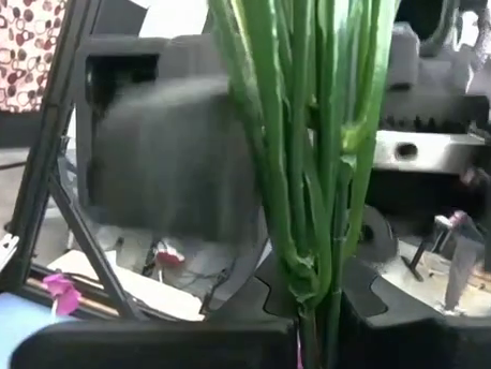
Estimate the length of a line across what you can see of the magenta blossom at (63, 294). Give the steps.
True size ≈ 3.0 cm
Edge pixels: (55, 273), (71, 311)
Size in the image = √((71 − 55)² + (311 − 273)²) = 41 px
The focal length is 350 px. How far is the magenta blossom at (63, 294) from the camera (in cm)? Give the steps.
Depth = focal length × true size / size in the image = 350 × 3.0 / 41 = 25.6 cm
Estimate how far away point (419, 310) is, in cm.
6.2
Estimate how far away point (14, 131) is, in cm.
306.4
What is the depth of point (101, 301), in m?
0.639
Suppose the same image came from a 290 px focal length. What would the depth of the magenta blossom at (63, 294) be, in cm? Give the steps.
Depth = focal length × true size / size in the image = 290 × 3.0 / 41 = 21.2 cm
